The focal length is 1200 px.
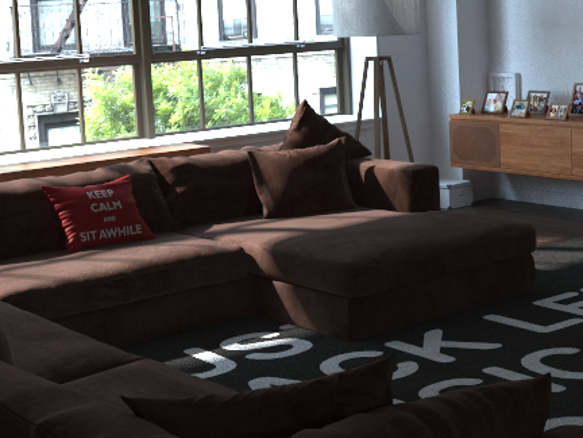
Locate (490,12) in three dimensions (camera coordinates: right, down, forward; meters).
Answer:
(1.36, -1.41, 8.05)

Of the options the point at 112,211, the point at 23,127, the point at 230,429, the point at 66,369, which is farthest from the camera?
the point at 23,127

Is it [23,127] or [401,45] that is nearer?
[23,127]

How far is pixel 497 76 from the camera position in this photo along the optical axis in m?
8.04

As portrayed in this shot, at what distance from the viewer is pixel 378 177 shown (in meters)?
6.16

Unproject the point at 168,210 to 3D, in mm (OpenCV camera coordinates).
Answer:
(-595, -47, 5908)

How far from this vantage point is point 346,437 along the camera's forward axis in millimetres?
2080

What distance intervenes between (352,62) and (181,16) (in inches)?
52.9

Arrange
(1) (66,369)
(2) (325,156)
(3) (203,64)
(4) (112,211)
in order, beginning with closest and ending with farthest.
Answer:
(1) (66,369), (4) (112,211), (2) (325,156), (3) (203,64)

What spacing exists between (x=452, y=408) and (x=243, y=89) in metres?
5.71

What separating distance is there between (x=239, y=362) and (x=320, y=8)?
150 inches

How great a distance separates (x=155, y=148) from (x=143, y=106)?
58 centimetres

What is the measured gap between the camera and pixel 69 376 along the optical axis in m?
3.66

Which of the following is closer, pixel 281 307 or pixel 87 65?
pixel 281 307

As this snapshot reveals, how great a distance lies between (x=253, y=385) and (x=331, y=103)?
13.1 feet

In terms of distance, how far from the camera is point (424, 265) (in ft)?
16.8

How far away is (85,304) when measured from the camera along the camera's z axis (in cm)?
496

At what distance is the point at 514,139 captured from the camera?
743cm

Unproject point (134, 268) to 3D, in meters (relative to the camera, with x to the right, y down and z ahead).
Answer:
(-0.65, 0.20, 5.10)

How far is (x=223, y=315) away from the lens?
5373 mm

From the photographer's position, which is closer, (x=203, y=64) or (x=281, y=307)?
(x=281, y=307)

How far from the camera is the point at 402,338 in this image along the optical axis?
16.3 ft

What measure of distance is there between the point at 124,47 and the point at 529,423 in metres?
5.32
